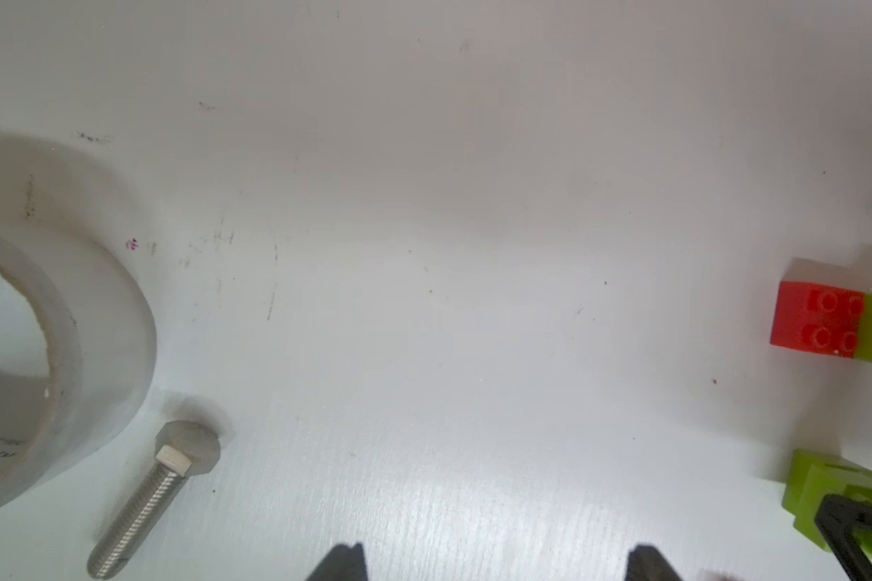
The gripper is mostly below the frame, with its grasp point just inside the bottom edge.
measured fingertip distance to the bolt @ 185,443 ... 6.1 inches
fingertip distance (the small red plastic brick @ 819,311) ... 8.5 inches
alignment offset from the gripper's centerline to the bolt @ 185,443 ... left: 4.9 inches / down: 1.7 inches
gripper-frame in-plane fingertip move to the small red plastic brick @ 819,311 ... right: 6.3 inches / down: 0.8 inches
